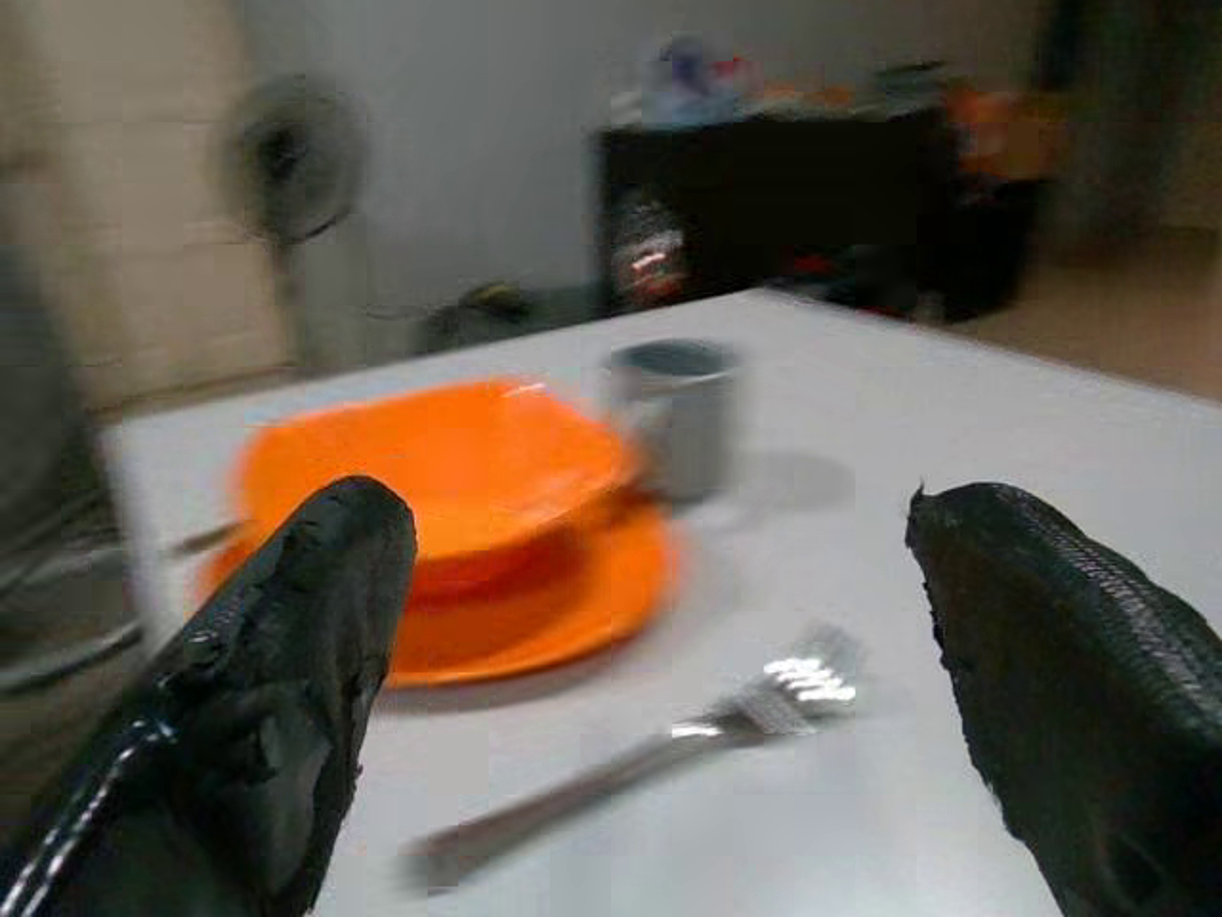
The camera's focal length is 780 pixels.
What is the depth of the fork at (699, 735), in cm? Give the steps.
Actual size: about 20.7 cm
Edges: (410, 873), (858, 660)
Apparent size = sqrt((858 - 410)^2 + (873 - 660)^2) = 496 px
Depth = focal length * actual size / apparent size = 780 * 20.7 / 496 = 32.6 cm
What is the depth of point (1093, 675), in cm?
6.6
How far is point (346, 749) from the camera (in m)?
0.075
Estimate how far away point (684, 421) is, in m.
0.458
